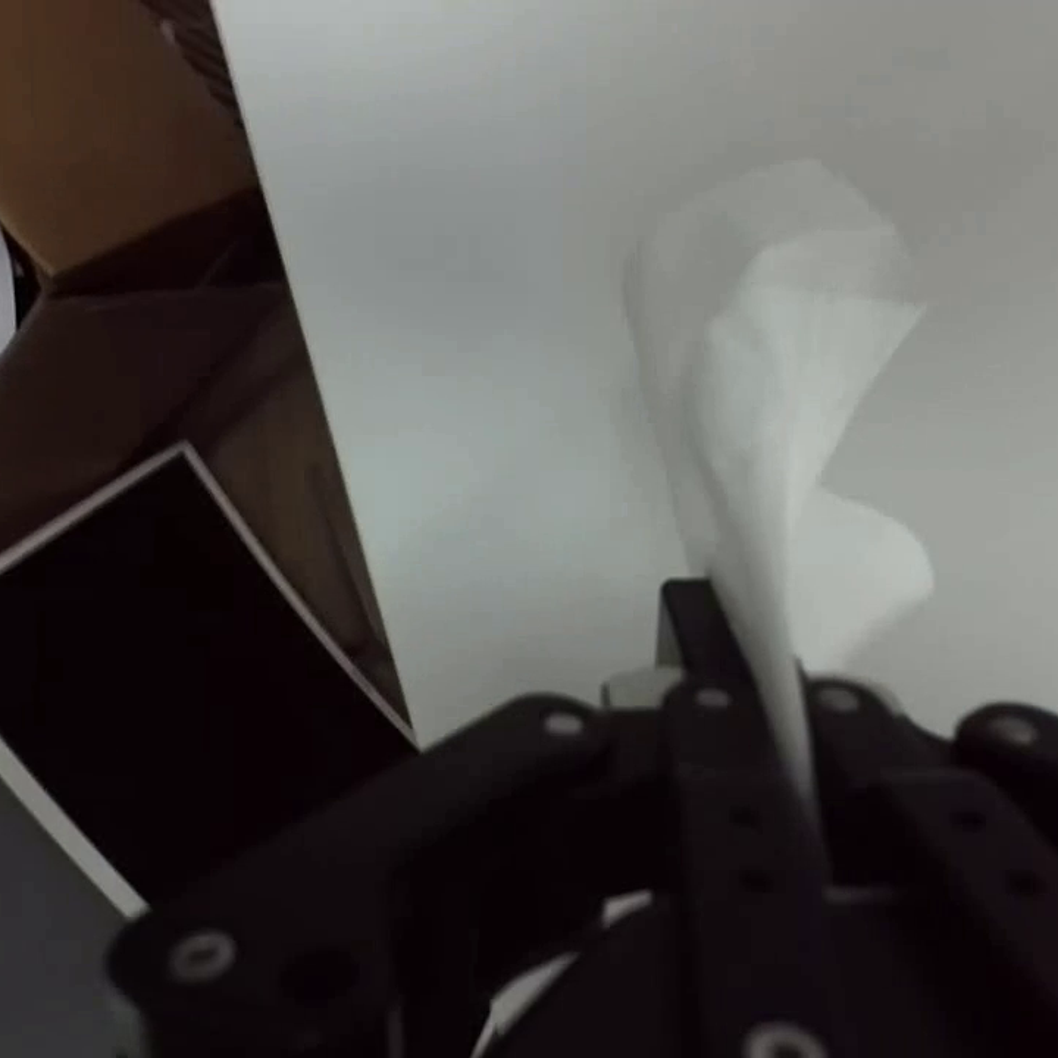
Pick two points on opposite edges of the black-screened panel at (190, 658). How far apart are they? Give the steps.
Physical span ~ 41.6 cm
Endpoints: (15, 794), (289, 583)
Span in pixels = sqrt((289 - 15)**2 + (794 - 583)**2) = 346 px
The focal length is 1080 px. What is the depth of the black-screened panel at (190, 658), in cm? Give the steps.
Distance = focal length * physical span / span in pixels = 1080 * 41.6 / 346 = 129.8 cm
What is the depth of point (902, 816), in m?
0.098
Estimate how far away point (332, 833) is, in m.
0.101
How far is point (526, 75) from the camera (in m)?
0.350
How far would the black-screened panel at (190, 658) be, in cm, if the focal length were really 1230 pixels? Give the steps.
Distance = focal length * physical span / span in pixels = 1230 * 41.6 / 346 = 147.9 cm
